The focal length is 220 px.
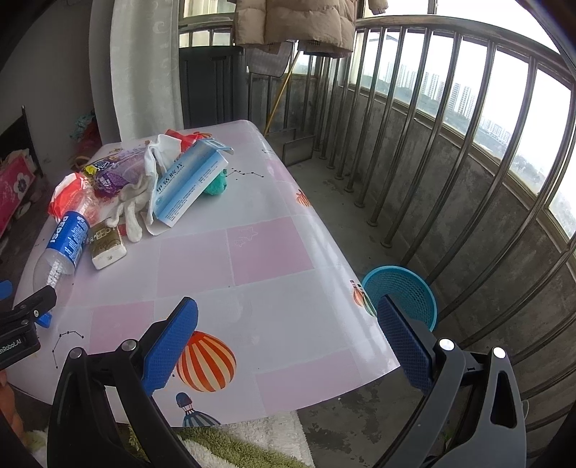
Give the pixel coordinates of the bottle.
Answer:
[64,242]

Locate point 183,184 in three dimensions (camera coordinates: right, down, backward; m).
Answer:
(-0.138, -0.072, -0.273)

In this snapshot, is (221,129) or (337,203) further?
(337,203)

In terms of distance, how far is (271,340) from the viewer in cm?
19.3

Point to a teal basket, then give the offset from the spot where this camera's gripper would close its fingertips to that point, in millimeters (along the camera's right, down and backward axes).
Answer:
(403, 291), offset (362, 130, -473)

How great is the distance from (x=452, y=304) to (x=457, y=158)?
47.5 cm

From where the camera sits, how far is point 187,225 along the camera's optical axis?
0.296 meters

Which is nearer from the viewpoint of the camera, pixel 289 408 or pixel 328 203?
pixel 289 408

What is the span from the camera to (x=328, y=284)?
0.241 m

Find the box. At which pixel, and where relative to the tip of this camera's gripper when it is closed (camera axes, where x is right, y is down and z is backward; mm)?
(189,183), offset (-131, -111, -146)

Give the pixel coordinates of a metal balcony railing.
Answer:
(463, 150)

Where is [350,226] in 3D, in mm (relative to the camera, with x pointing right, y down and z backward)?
(313, -54, -1028)

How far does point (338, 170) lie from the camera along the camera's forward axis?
4.409 feet

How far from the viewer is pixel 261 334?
0.644 feet

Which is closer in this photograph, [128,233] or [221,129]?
[128,233]

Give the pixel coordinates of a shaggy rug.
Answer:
(233,442)

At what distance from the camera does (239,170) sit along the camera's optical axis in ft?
1.345

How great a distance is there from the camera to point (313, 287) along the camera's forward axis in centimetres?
23.8

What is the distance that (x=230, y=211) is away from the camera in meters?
0.321

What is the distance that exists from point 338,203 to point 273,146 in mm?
583

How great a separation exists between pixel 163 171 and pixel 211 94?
2.830 ft

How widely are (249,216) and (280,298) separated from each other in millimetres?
138
